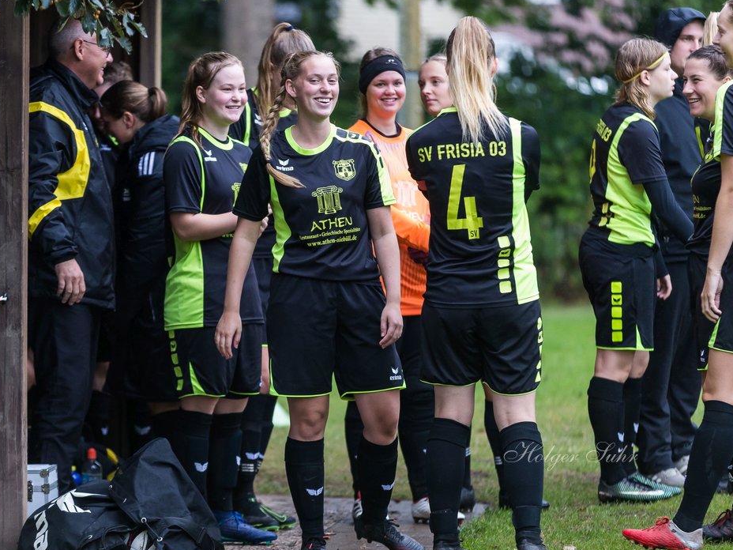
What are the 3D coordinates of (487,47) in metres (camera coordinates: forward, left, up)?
(10.00, -0.49, 0.93)

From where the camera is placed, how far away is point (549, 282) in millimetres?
42072

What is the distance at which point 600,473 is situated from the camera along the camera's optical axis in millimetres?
13603

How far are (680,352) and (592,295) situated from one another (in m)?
1.50

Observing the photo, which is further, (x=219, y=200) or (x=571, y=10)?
(x=571, y=10)

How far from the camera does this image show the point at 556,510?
1244 cm

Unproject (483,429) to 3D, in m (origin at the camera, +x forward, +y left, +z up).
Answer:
(18.45, -0.88, -1.16)

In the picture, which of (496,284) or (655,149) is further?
(655,149)

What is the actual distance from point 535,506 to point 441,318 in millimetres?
849

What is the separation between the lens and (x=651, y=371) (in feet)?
44.4

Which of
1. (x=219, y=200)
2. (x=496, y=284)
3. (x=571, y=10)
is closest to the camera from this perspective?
(x=496, y=284)

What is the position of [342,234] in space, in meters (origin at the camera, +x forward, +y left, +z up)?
(10.23, 0.10, 0.17)

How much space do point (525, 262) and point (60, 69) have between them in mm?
2932

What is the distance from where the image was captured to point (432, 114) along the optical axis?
1265 cm

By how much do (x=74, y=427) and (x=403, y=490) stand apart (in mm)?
3046

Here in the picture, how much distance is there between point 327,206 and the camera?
400 inches

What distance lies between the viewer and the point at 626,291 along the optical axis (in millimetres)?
12357

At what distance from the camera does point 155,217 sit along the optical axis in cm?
1276

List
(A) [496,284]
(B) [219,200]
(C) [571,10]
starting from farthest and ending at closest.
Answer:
(C) [571,10] > (B) [219,200] > (A) [496,284]

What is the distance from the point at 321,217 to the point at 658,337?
149 inches

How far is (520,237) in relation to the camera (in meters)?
9.98

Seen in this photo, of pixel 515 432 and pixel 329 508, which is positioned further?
pixel 329 508

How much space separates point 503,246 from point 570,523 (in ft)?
7.78
